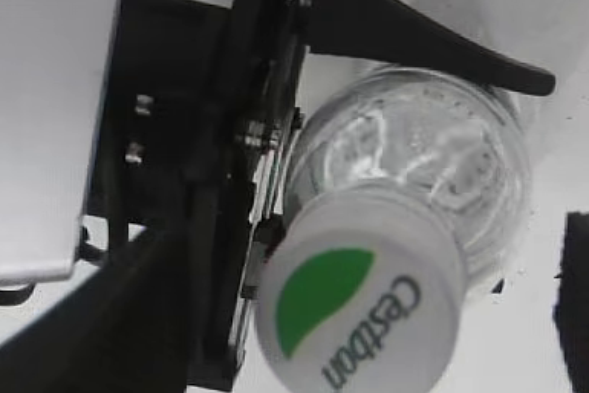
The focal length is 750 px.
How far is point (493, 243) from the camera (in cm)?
16.2
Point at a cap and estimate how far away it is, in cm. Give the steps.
Location: (360, 297)
Opposite edges: (261, 282), (459, 318)
Span in the image = sqrt((459 - 261)^2 + (318 - 282)^2) = 201 px
Physical span ≈ 3.0 cm
Depth = focal length * physical span / span in the image = 750 * 3.0 / 201 = 11.2 cm
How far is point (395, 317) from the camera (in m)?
0.109
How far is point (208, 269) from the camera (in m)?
0.203
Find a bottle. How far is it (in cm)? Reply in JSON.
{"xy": [429, 246], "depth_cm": 11.1}
